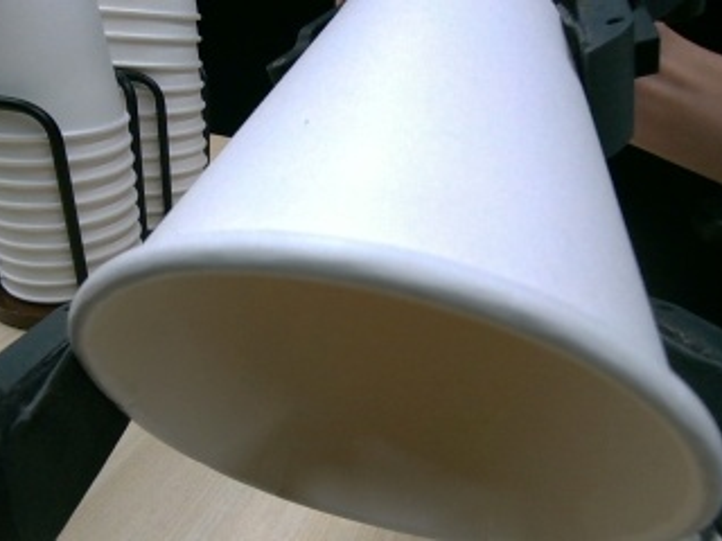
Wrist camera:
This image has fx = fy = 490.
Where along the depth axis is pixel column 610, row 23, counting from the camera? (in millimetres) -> 111
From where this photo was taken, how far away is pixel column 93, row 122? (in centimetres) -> 24.1
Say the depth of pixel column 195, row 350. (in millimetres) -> 62
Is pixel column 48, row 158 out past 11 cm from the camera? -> Yes.
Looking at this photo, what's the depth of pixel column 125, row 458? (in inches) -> 8.0
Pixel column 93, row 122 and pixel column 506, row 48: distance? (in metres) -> 0.223
